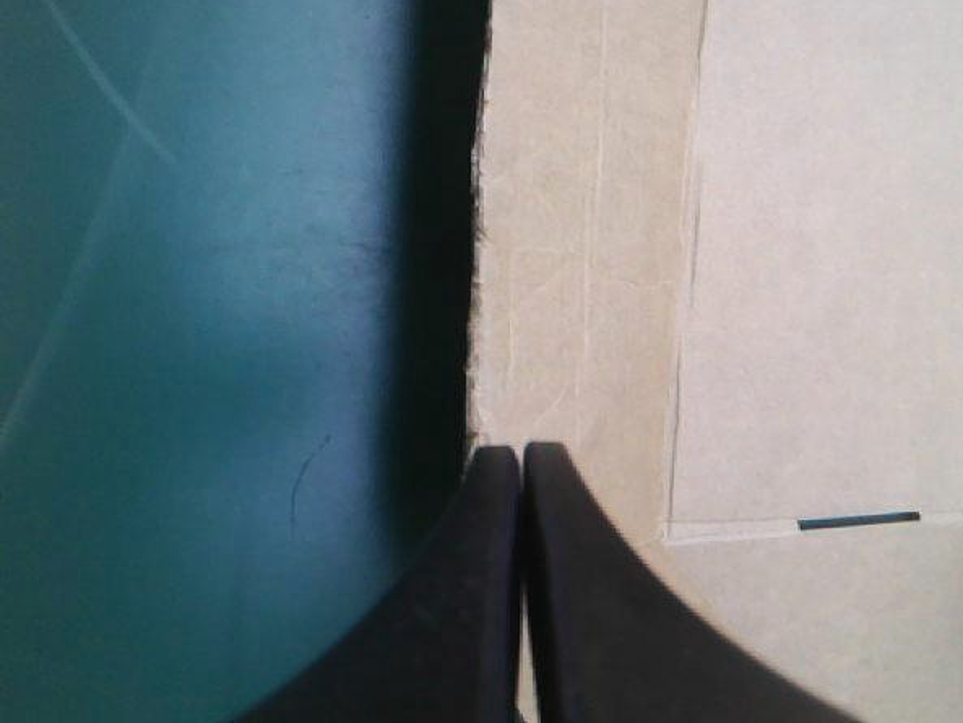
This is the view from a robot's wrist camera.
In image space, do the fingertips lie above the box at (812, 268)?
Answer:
no
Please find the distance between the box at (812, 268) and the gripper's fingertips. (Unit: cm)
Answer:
approximately 19.5 centimetres
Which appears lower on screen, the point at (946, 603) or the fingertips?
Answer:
the point at (946, 603)
